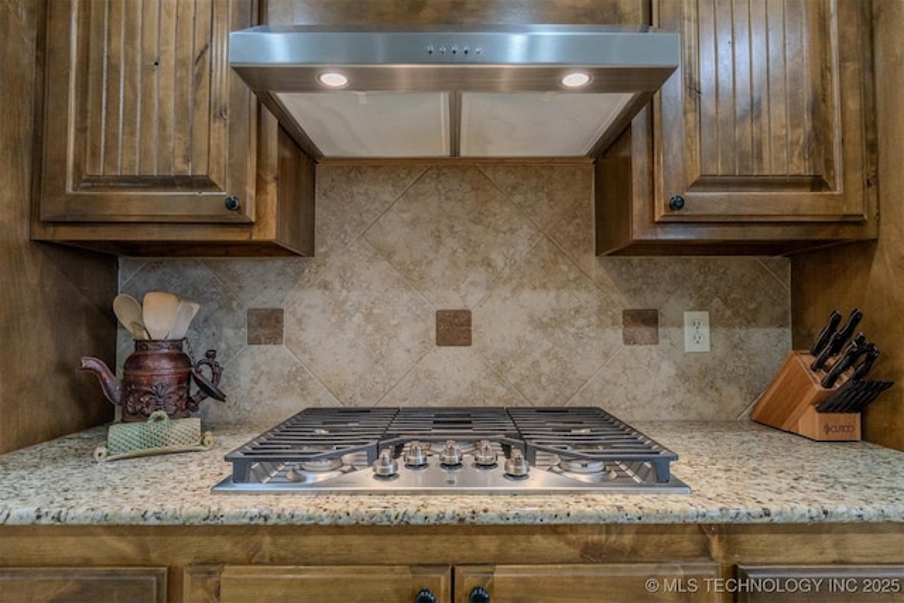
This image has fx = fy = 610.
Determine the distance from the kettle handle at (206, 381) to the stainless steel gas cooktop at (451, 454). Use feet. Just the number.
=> 2.3
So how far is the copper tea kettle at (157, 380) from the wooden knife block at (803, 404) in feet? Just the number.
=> 5.0
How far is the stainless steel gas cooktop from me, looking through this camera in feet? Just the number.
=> 4.0
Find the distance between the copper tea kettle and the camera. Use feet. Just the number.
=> 4.7
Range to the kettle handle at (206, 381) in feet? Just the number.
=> 5.0
